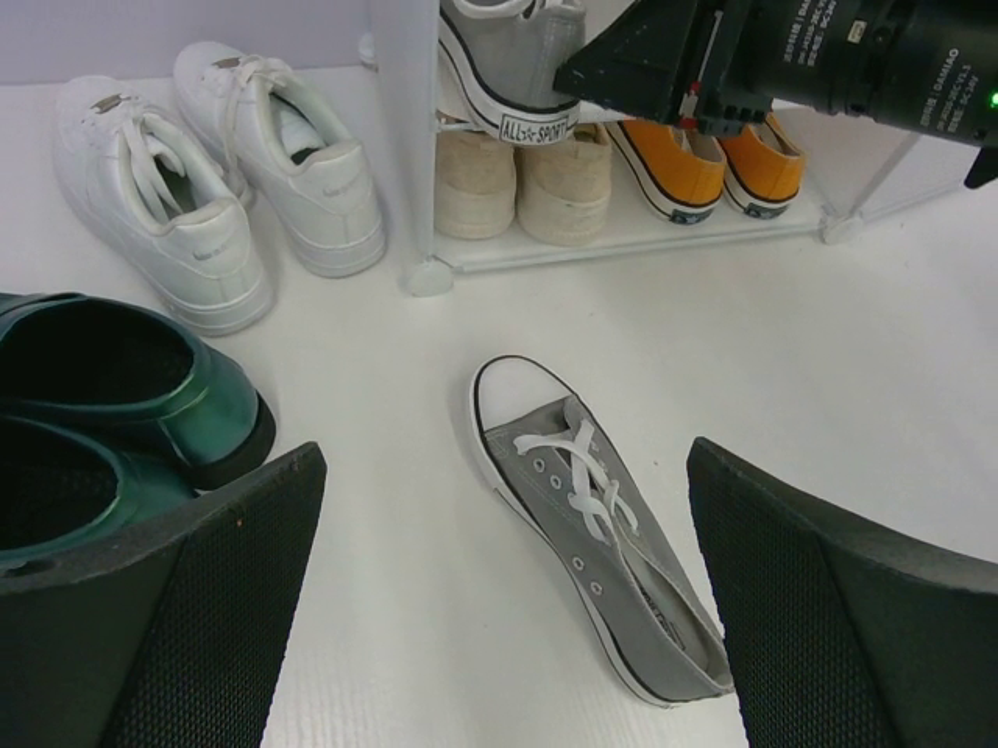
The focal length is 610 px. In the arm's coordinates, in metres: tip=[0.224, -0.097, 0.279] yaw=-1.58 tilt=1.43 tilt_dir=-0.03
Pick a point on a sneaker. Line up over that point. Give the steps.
Sneaker: pixel (144, 186)
Spot straight below the gripper: (452, 631)
Gap right in the image ~ -0.224 m
Gap up in the image ~ 0.262 m
Image right, in the arm's axes = (cos(yaw), sin(yaw)) = (cos(-1.58), sin(-1.58)) = (-0.009, -1.000)
Image up, in the arm's axes = (-sin(yaw), cos(yaw)) = (1.000, -0.009)
Move = gap right * image right + gap up * image up = -0.224 * (-0.009, -1.000) + 0.262 * (1.000, -0.009) = (0.264, 0.222) m
New position = tip + move = (0.224, -0.097) + (0.264, 0.222) = (0.488, 0.125) m
Distance to move = sqrt(0.264**2 + 0.222**2) = 0.345 m
Lined up before the move (within 0.02 m)? 0.345 >= 0.02, so no
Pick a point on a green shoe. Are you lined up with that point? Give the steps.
Green shoe: pixel (70, 490)
Spot straight below the gripper: (452, 631)
Gap right in the image ~ -0.229 m
Gap up in the image ~ 0.067 m
Image right, in the arm's axes = (cos(yaw), sin(yaw)) = (cos(-1.58), sin(-1.58)) = (-0.009, -1.000)
Image up, in the arm's axes = (-sin(yaw), cos(yaw)) = (1.000, -0.009)
Move = gap right * image right + gap up * image up = -0.229 * (-0.009, -1.000) + 0.067 * (1.000, -0.009) = (0.069, 0.228) m
New position = tip + move = (0.224, -0.097) + (0.069, 0.228) = (0.293, 0.131) m
Distance to move = sqrt(0.069**2 + 0.228**2) = 0.238 m
Lined up (within 0.02 m)? 0.238 >= 0.02, so no
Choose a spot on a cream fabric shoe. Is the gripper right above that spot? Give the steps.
Cream fabric shoe: pixel (563, 198)
Spot straight below the gripper: (452, 631)
Gap right in the image ~ 0.073 m
Gap up in the image ~ 0.318 m
Image right, in the arm's axes = (cos(yaw), sin(yaw)) = (cos(-1.58), sin(-1.58)) = (-0.009, -1.000)
Image up, in the arm's axes = (-sin(yaw), cos(yaw)) = (1.000, -0.009)
Move = gap right * image right + gap up * image up = 0.073 * (-0.009, -1.000) + 0.318 * (1.000, -0.009) = (0.317, -0.076) m
New position = tip + move = (0.224, -0.097) + (0.317, -0.076) = (0.541, -0.173) m
Distance to move = sqrt(0.317**2 + (-0.076)**2) = 0.326 m
Lined up (within 0.02 m)? 0.326 >= 0.02, so no
